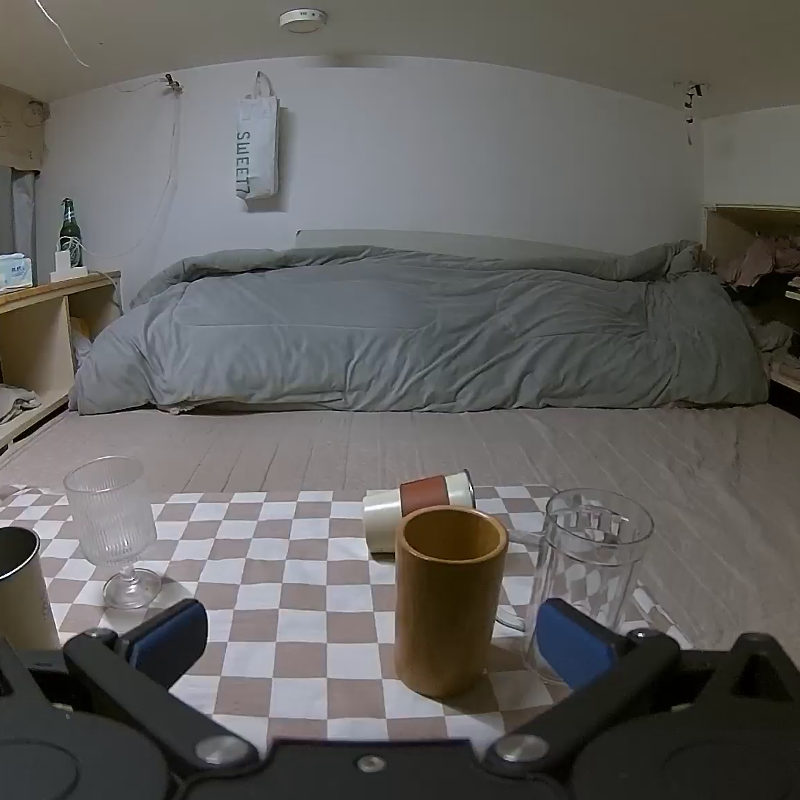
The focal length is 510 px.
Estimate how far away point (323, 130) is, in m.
1.219
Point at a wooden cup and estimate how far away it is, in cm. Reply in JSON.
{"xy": [435, 639], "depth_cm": 31.4}
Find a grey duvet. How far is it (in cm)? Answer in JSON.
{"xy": [366, 329], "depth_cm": 114.3}
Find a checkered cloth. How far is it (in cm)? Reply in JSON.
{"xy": [287, 580], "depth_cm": 45.6}
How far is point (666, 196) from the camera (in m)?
1.327
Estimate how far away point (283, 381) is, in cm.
110.1
